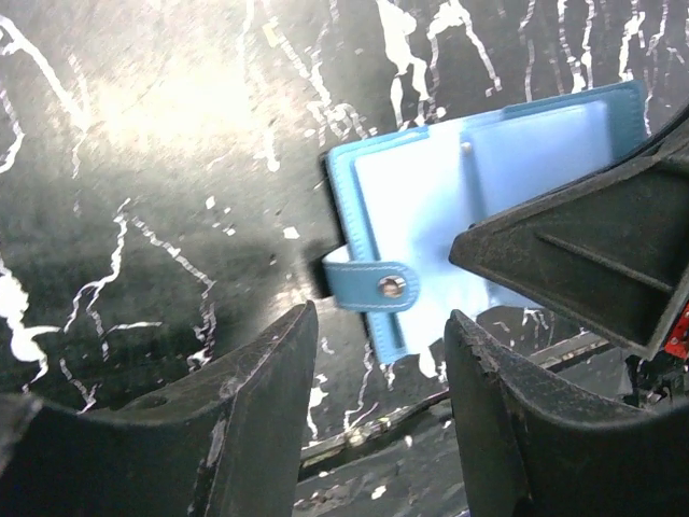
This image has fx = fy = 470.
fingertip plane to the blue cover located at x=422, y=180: 3.4 inches
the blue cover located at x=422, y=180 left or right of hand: Right
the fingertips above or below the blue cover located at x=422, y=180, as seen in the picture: Below
